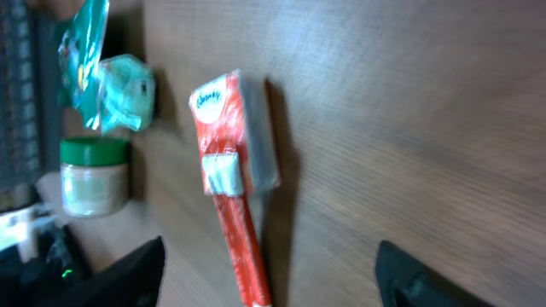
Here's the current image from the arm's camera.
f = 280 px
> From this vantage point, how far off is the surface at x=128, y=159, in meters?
0.334 m
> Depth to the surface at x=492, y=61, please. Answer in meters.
0.107 m
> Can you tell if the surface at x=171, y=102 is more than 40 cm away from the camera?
no
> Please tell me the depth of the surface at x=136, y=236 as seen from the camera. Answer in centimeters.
34.5 cm
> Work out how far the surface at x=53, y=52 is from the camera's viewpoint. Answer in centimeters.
51.0 cm
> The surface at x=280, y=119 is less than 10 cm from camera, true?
no
